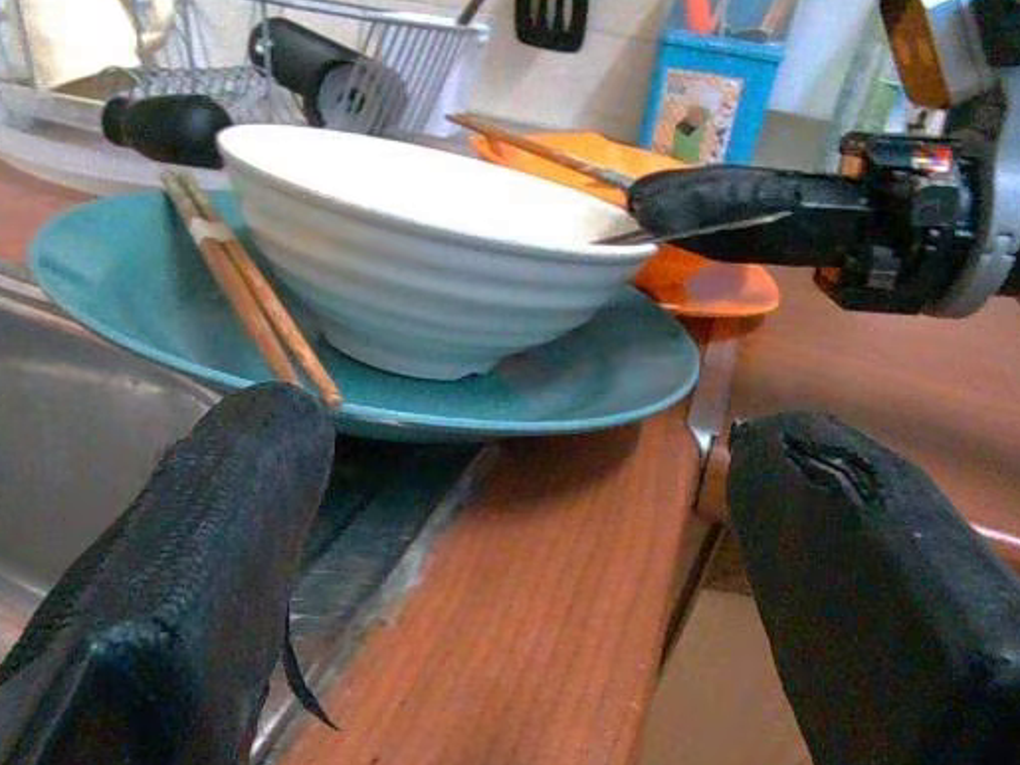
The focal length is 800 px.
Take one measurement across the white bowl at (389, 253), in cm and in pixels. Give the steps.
True size ≈ 11.8 cm
Edges: (246, 218), (599, 306)
Size in pixels = √((599 - 246)² + (306 - 218)²) = 364 px
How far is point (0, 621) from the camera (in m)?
0.366
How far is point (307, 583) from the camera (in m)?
0.196
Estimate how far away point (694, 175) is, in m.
0.272
